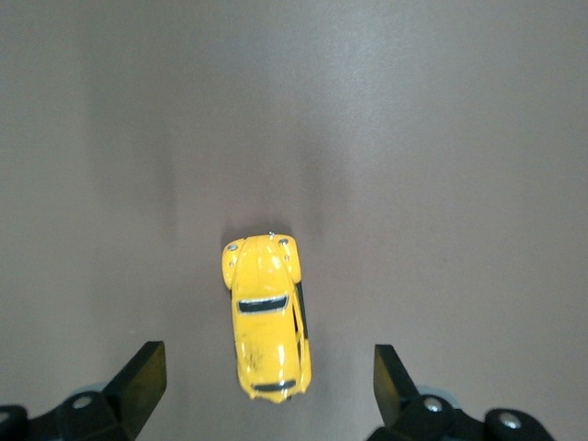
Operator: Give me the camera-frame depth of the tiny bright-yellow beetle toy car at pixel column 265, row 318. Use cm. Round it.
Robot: 20cm.
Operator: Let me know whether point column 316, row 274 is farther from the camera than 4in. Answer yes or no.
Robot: Yes.
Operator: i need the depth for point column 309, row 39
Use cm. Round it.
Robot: 23cm.
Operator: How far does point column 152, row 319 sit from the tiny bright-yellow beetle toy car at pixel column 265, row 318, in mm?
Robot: 88mm.
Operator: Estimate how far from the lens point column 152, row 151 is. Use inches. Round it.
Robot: 9in.
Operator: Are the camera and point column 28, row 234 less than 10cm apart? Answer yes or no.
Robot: No.
